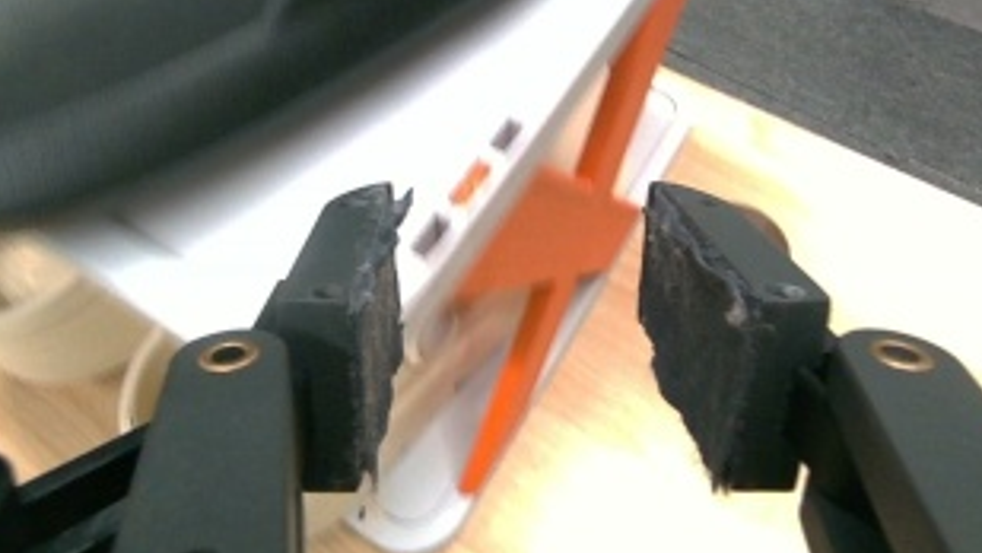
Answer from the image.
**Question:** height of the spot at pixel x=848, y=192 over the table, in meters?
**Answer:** 0.000 meters

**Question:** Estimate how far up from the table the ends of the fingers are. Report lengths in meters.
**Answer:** 0.177 meters

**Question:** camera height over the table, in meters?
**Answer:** 0.272 meters

